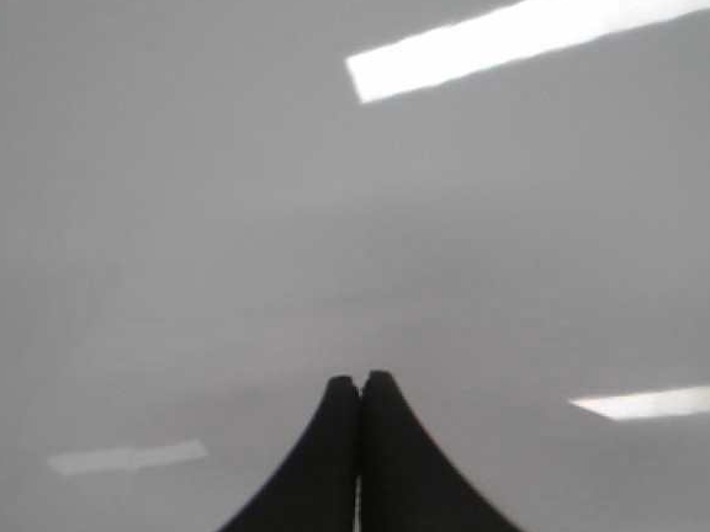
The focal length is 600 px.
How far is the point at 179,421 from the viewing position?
22.1 centimetres

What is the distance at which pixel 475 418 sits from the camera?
0.203m

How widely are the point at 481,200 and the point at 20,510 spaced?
0.206 meters

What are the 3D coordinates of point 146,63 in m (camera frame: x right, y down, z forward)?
(-0.080, -0.077, 0.232)

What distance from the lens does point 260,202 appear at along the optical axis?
0.713 ft

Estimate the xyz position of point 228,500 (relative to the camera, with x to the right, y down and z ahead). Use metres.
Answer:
(-0.045, 0.083, 0.218)

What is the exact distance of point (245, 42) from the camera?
224mm

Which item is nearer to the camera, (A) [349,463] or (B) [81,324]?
(A) [349,463]

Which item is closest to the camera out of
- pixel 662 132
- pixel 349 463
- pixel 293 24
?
pixel 349 463

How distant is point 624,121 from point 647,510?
4.94 inches

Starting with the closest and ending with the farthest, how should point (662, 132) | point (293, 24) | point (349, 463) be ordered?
point (349, 463)
point (662, 132)
point (293, 24)

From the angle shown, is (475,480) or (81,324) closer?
(475,480)

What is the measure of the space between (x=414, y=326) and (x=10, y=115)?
181mm

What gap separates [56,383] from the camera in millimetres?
232

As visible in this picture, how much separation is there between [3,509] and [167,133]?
0.155 metres

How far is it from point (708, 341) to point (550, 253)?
2.19 inches

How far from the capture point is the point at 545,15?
0.666ft

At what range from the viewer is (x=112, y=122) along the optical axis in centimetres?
23.4

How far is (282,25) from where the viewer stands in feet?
0.726

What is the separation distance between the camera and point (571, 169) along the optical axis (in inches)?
7.83

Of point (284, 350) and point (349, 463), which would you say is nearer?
point (349, 463)

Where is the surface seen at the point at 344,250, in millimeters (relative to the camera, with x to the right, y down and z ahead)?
(-4, -5, 211)

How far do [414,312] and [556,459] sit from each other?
66 millimetres
